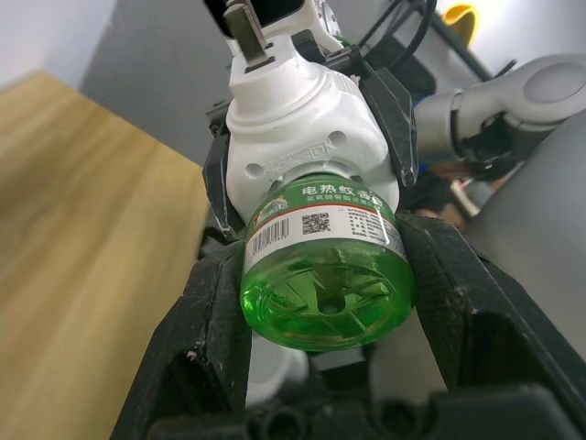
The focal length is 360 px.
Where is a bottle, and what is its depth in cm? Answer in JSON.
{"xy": [325, 266], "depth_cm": 7.6}
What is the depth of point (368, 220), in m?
0.083
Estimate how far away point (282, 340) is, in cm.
9.0
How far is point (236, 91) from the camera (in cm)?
10.6
